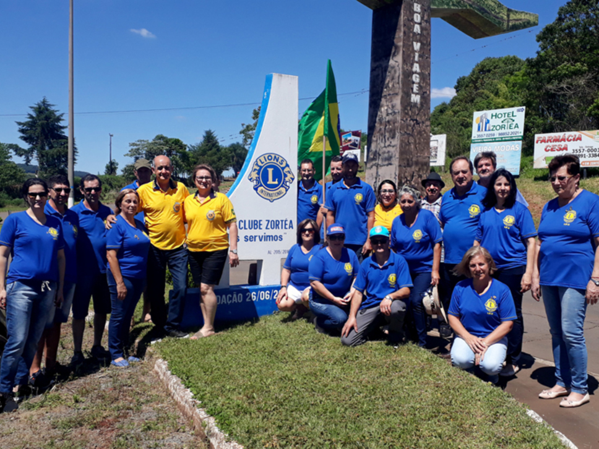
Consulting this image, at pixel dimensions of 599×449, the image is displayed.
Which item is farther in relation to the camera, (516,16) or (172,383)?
(516,16)

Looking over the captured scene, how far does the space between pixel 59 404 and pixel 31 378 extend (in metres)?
0.53

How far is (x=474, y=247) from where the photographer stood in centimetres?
430

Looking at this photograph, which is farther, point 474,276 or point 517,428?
point 474,276

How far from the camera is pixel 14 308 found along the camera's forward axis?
3.92 meters

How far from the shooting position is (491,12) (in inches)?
316

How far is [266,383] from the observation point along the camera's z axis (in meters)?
4.08

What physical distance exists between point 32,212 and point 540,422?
4157mm

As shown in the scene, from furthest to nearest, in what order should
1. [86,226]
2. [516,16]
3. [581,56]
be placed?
[581,56] → [516,16] → [86,226]

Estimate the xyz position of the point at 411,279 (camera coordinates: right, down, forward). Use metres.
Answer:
(1.14, 0.56, 5.02)

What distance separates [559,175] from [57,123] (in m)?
86.1

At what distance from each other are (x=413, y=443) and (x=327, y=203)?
11.1 feet

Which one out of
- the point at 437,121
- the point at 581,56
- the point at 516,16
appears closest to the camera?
the point at 516,16

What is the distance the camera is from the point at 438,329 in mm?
6099

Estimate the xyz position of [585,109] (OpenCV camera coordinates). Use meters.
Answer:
(17.28, -6.98, 29.78)

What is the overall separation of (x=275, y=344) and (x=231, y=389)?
1.23m

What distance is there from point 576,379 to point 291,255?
10.5 ft

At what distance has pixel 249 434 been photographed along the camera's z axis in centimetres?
322

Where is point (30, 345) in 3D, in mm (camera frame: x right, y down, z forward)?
(-2217, 995, 4067)

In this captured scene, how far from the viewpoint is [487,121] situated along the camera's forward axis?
25.9 metres

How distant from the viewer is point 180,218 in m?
5.44

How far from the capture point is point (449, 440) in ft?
10.3

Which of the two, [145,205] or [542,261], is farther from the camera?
[145,205]
